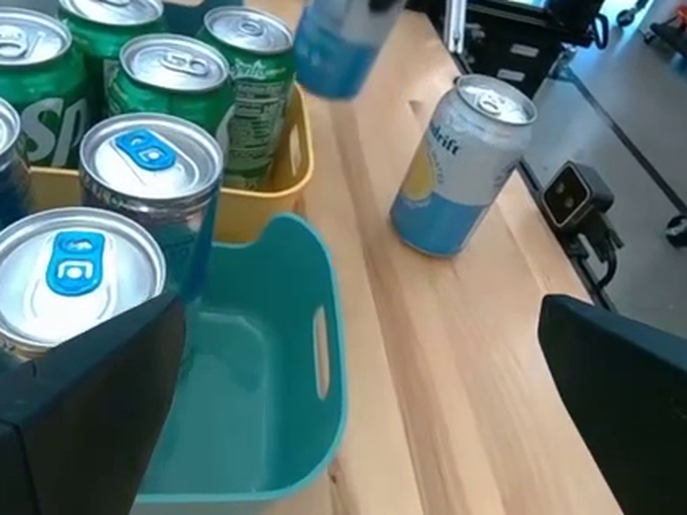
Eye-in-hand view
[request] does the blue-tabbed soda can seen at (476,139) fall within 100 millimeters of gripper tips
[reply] Nope
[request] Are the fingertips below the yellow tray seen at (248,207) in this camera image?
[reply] Yep.
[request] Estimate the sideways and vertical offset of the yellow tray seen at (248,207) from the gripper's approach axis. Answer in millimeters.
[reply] It's 53 millimeters to the left and 35 millimeters down in the gripper's frame.
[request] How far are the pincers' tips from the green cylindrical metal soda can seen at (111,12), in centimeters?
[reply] Distance is 26.8 centimeters.
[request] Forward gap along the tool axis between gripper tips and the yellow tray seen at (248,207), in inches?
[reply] 7.2 inches in the pointing direction.
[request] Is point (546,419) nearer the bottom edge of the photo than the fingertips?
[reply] Yep.
